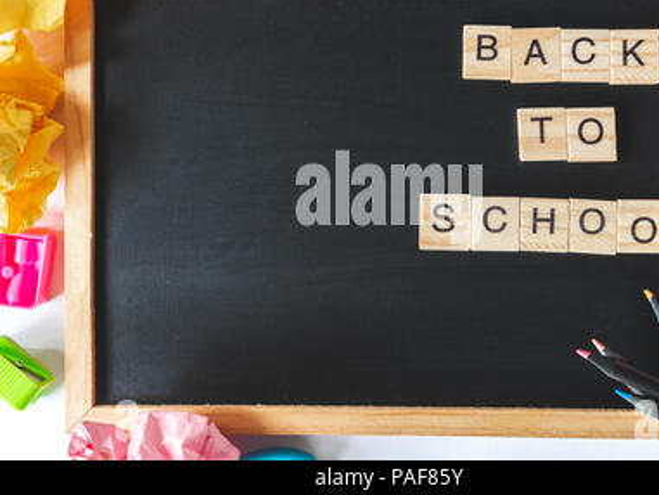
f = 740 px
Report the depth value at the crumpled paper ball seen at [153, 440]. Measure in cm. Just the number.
26.6
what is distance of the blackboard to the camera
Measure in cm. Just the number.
28.2
